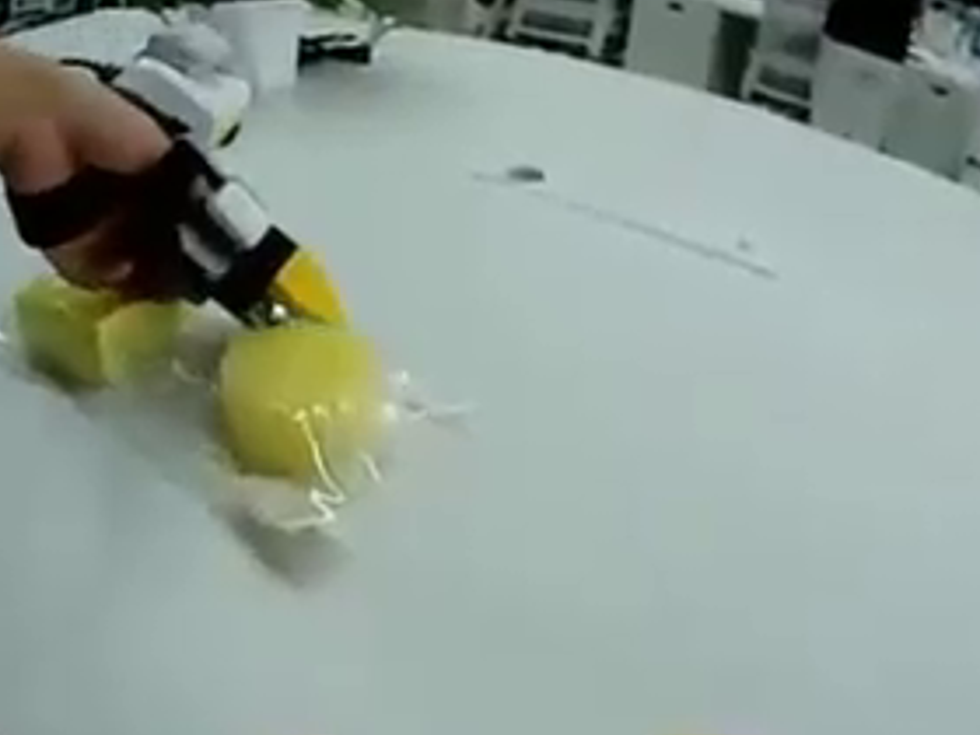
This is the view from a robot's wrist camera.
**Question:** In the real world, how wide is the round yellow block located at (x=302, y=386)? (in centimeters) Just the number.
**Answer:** 7.6

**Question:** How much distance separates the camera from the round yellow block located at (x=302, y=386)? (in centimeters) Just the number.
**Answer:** 32.3

